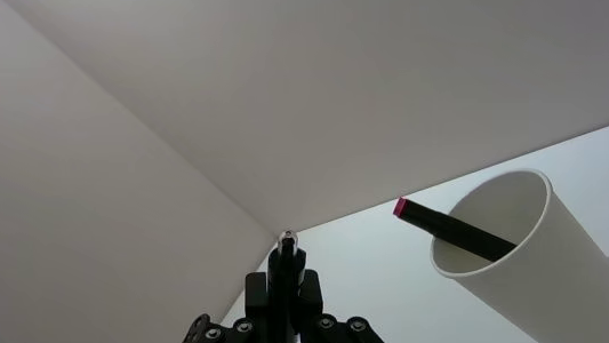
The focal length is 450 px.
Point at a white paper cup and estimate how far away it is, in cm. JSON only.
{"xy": [555, 286], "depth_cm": 25.5}
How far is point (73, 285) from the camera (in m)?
0.77
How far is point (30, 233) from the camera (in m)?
0.76
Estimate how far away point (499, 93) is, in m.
0.48
